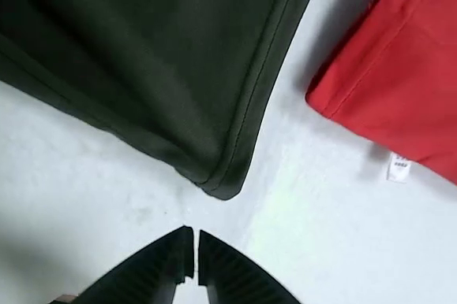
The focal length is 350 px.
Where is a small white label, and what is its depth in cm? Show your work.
Location: (399, 165)
Opposite edges: (395, 181), (401, 157)
Span in the image = √((401 - 395)² + (181 - 157)²) = 25 px
Physical span ≈ 1.5 cm
Distance from the camera = focal length · physical span / span in the image = 350 · 1.5 / 25 = 21.0 cm
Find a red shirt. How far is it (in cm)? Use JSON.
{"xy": [394, 79], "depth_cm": 18.1}
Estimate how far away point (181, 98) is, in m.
0.200
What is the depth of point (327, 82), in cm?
18.8
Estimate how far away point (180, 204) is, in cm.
23.0
